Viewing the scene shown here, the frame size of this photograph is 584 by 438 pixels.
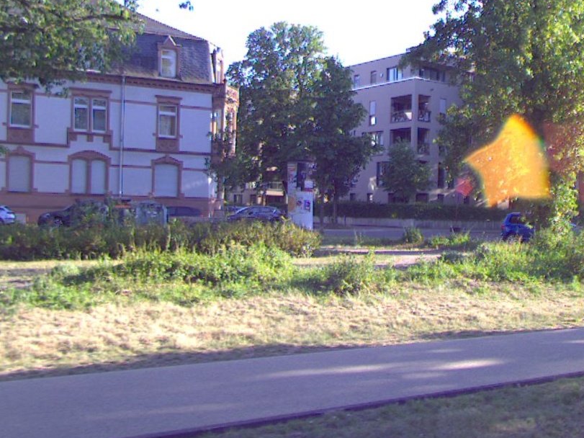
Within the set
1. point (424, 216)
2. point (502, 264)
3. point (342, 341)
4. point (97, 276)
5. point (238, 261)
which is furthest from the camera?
point (424, 216)

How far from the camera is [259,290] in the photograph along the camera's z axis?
9.37m

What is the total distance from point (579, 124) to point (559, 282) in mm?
11391

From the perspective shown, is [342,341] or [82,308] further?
[82,308]

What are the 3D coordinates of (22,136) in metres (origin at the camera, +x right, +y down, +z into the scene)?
(-16.18, -4.79, 44.48)

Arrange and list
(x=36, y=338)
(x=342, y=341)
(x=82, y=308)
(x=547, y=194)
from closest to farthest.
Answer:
(x=36, y=338) < (x=342, y=341) < (x=82, y=308) < (x=547, y=194)

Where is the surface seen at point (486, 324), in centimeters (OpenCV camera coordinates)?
(243, 126, 866)

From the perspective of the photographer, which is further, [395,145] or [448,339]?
[395,145]

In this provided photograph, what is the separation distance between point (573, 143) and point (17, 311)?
19.6 meters

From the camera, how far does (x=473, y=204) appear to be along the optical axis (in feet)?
197

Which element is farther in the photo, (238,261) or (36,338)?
(238,261)

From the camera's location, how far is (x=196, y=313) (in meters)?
8.20

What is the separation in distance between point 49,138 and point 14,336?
132 ft

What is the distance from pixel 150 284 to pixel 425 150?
57.5 meters

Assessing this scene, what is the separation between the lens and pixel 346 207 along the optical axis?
63.5 metres

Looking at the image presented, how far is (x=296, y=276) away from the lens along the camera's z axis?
10215 millimetres

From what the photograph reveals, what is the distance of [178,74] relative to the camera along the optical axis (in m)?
47.9

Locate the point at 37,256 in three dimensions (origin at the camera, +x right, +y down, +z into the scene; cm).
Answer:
(-511, 72, 1485)

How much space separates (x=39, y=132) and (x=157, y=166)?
7.37 m

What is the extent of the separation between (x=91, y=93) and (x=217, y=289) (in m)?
39.6

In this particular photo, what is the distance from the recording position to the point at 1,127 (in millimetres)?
44033

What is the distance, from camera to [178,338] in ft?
23.4

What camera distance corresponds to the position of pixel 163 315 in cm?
805
